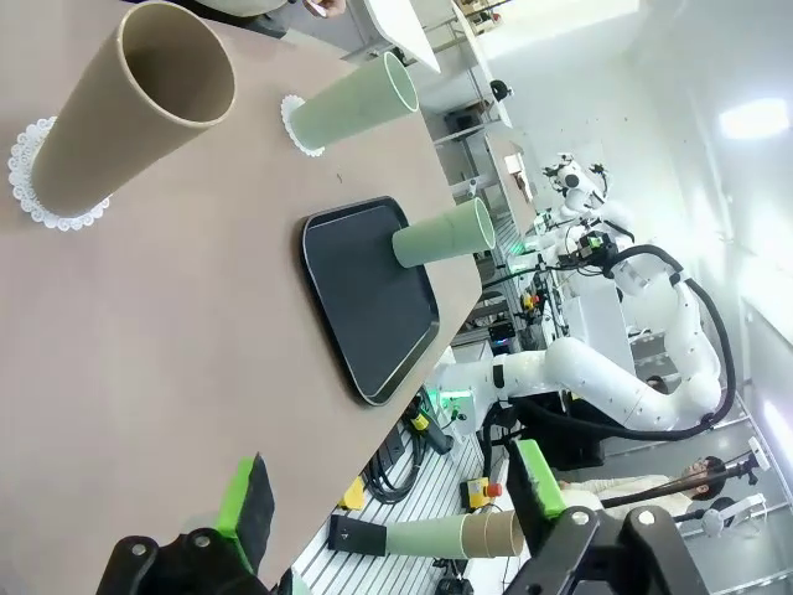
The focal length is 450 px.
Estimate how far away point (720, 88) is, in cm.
270.5
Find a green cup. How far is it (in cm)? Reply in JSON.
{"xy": [373, 96], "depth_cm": 50.9}
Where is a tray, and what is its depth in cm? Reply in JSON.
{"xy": [378, 306], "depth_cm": 65.6}
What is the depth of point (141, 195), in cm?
33.6
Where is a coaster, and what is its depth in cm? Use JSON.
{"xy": [29, 141], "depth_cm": 23.9}
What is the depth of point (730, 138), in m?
2.855
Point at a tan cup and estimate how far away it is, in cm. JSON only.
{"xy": [150, 108], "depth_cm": 18.0}
